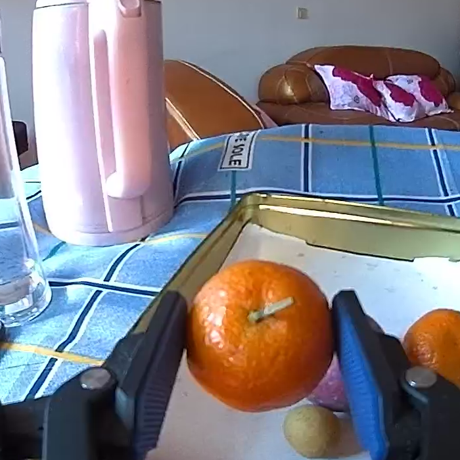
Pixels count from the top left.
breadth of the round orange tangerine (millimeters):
40
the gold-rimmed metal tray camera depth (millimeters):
313
